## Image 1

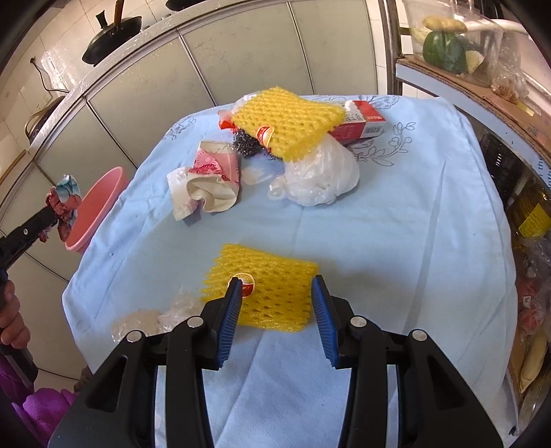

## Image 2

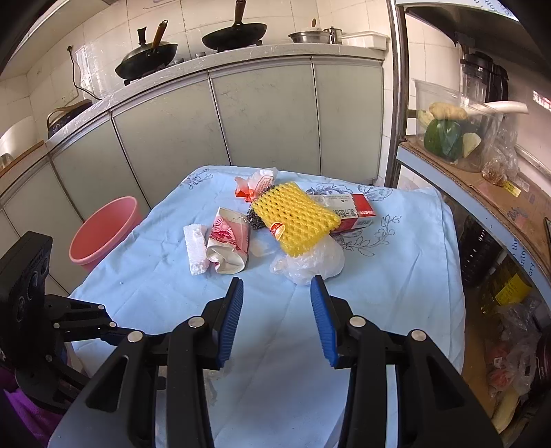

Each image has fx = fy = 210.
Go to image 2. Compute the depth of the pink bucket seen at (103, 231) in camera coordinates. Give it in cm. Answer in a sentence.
The pink bucket seen at (103, 231) is at a depth of 44.2 cm.

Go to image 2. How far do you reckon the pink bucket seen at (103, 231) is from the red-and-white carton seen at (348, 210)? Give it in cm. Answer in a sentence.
The segment joining the pink bucket seen at (103, 231) and the red-and-white carton seen at (348, 210) has a length of 59.9 cm.

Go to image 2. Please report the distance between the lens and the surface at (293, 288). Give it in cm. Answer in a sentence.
Seen from the camera, the surface at (293, 288) lies at a depth of 22.6 cm.

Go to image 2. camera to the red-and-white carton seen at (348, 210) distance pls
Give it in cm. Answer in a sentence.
From the lens, the red-and-white carton seen at (348, 210) is about 25.1 cm away.

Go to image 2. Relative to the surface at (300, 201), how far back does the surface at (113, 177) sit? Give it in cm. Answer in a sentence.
Along the depth axis, the surface at (113, 177) lies beyond the surface at (300, 201) by 45.2 cm.

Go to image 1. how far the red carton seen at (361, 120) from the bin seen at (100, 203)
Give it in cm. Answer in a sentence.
The direct distance between the red carton seen at (361, 120) and the bin seen at (100, 203) works out to 60.0 cm.

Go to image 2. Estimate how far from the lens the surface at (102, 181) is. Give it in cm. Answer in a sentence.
The distance between the lens and the surface at (102, 181) is 64.8 cm.

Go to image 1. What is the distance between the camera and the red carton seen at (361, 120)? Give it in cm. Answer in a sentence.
The depth of the red carton seen at (361, 120) is 18.0 cm.

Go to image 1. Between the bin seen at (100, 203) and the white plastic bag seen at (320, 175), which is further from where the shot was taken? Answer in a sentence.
Looking at the white plastic bag seen at (320, 175) and the bin seen at (100, 203), the one further back is the bin.

